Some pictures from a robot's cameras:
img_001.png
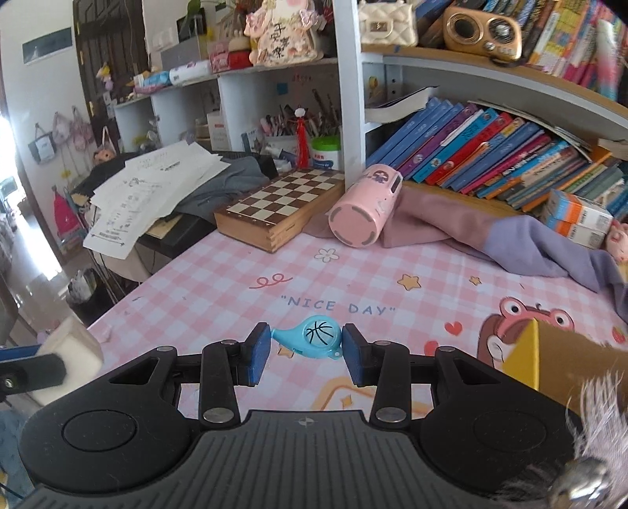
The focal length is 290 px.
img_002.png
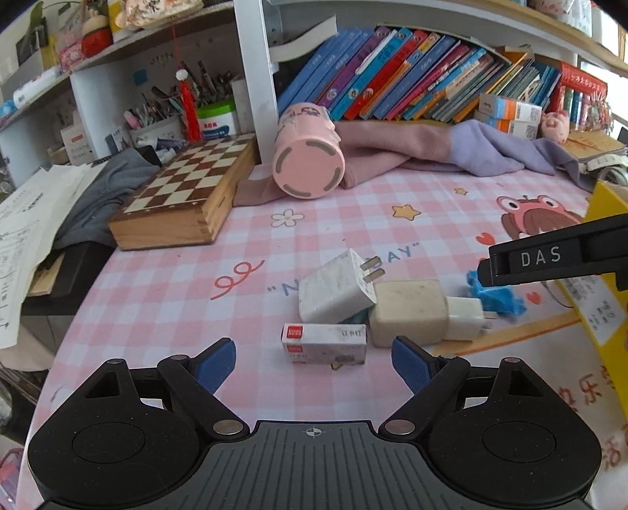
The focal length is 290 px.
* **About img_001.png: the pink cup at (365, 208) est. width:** 8.1 centimetres
